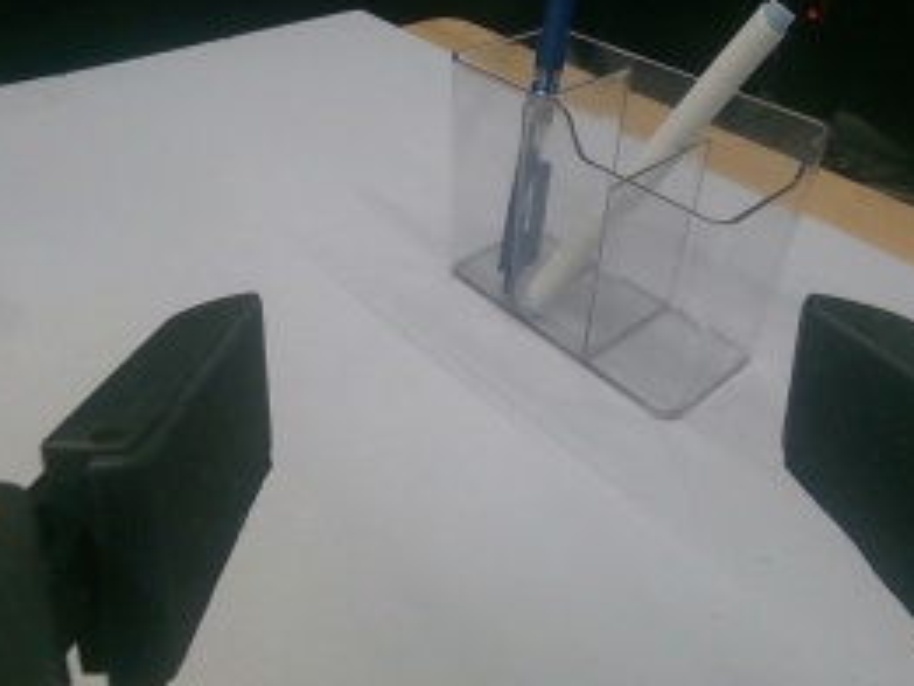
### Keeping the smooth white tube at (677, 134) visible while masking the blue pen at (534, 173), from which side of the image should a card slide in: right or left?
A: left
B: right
A

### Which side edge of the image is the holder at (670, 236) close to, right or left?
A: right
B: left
A

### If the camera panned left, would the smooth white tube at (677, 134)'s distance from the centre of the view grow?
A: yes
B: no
A

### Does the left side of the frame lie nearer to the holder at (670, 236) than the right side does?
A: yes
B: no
B

